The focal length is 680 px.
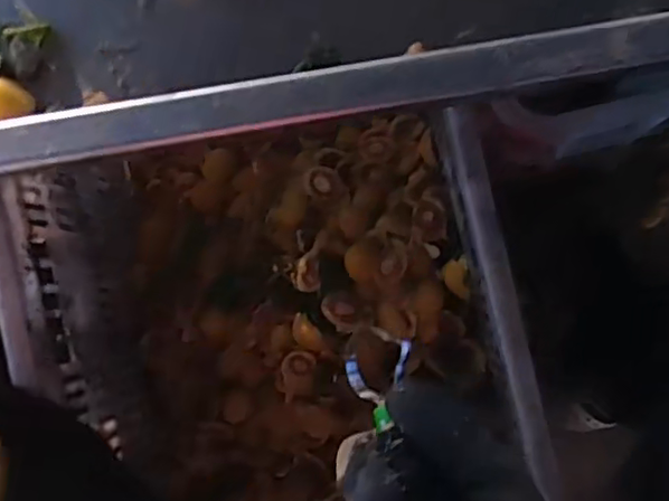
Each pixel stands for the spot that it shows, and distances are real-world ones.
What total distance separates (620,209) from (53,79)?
0.545 m

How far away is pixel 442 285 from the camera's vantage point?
57.7 centimetres

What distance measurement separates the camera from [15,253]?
516 millimetres

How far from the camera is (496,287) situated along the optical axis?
0.466 meters

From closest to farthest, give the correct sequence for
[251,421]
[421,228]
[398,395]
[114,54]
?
[398,395] → [114,54] → [421,228] → [251,421]

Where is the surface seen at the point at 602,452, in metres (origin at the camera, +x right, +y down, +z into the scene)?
(0.254, 0.192, 0.615)

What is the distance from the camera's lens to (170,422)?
659mm

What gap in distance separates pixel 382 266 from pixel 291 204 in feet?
0.366

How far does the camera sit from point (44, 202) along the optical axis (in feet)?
1.886

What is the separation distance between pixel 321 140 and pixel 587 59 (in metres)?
0.385

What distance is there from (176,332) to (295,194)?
183 millimetres

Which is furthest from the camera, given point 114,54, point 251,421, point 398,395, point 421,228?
point 251,421

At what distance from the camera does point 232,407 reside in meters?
0.645

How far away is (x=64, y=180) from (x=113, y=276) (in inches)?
4.01

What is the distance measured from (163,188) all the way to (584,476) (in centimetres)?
49.3

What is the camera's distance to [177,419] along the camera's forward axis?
0.660 metres

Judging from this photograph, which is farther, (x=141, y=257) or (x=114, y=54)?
(x=141, y=257)

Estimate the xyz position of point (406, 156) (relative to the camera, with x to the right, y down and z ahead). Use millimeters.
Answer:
(67, -86, 624)

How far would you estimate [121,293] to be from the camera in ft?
2.195

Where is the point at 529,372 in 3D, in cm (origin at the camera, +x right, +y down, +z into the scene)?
(13.5, 8.5, 45.6)

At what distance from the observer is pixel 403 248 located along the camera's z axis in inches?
22.71

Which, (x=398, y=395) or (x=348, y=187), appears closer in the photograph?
(x=398, y=395)

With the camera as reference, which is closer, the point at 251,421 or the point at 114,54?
the point at 114,54
